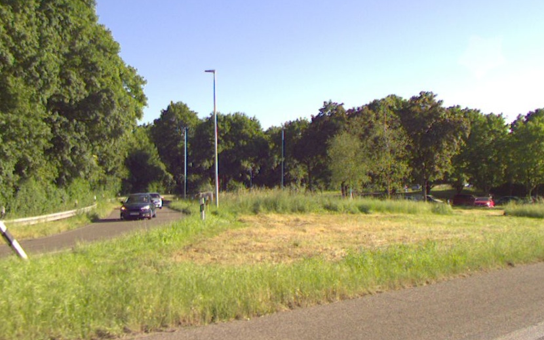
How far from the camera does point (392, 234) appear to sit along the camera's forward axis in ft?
66.9

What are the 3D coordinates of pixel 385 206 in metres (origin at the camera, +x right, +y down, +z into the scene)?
(6.64, 2.11, 40.95)

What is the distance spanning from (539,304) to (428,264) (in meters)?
2.75

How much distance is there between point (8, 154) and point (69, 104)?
1374 cm

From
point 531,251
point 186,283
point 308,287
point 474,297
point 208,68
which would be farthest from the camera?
point 208,68

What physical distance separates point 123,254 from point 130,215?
23826mm

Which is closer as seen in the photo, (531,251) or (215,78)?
(531,251)

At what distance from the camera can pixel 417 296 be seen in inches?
372

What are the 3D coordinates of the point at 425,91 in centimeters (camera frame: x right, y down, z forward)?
(1642, -831, 7527)

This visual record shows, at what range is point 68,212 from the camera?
32317mm

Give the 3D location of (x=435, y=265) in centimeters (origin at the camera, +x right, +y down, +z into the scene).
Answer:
(281, 162, 1201)

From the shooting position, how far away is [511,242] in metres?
15.5

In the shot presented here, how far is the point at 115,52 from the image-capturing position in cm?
4546

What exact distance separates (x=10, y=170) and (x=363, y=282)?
2351 cm

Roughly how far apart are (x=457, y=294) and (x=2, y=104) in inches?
956

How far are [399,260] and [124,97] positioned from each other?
33157 mm

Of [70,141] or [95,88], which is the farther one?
[95,88]

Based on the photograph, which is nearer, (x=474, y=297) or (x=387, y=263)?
(x=474, y=297)

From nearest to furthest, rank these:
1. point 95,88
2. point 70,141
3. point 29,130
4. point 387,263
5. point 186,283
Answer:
1. point 186,283
2. point 387,263
3. point 29,130
4. point 70,141
5. point 95,88

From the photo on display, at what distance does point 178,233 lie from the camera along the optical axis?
661 inches

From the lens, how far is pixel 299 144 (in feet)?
265

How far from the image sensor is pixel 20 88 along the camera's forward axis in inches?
1245

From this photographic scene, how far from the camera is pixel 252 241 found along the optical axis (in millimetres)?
16331
